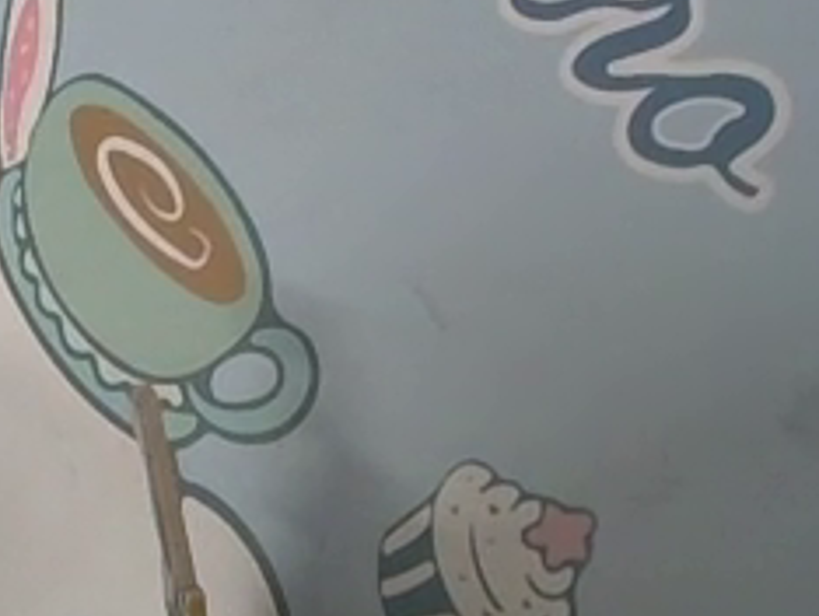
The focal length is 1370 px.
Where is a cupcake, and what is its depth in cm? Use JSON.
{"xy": [481, 568], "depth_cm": 9.2}
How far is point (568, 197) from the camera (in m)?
0.09
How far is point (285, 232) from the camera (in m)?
0.11
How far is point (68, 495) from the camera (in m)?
0.12
